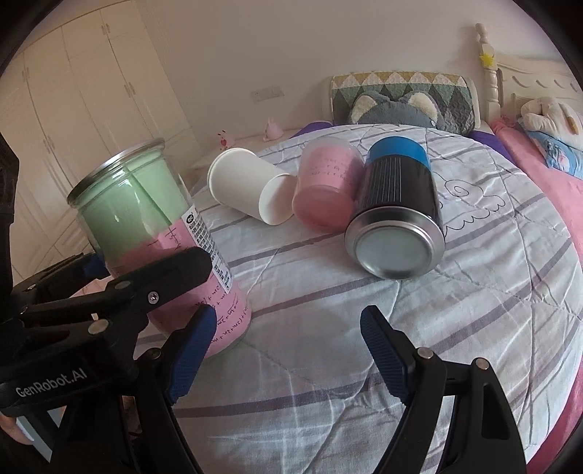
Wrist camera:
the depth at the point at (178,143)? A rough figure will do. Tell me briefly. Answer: Looks like 1.68 metres.
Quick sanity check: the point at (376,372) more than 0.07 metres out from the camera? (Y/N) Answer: Y
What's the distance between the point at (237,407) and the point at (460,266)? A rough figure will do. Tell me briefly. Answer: Roughly 0.18 metres in a straight line.
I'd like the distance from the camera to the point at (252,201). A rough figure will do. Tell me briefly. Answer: 0.20 metres, roughly.
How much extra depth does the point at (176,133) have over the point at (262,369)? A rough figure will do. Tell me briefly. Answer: The point at (176,133) is 1.51 metres farther back.
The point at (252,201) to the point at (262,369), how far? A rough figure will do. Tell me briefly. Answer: About 0.14 metres apart.
